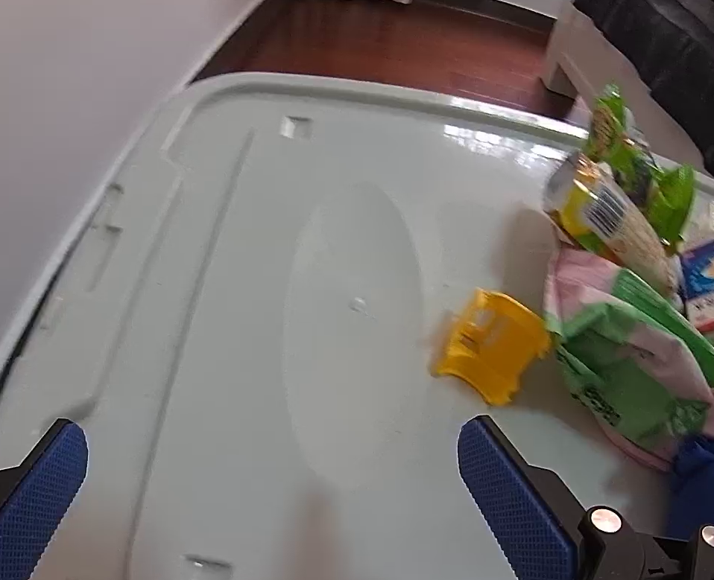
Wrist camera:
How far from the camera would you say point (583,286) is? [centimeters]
17.1 centimeters
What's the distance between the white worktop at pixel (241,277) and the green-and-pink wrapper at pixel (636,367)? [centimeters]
19.8 centimeters
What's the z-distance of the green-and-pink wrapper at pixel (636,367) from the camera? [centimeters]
16.4 centimeters
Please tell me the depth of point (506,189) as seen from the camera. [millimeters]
325 millimeters
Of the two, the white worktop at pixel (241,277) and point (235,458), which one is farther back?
The white worktop at pixel (241,277)
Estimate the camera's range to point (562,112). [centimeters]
118.7 centimeters
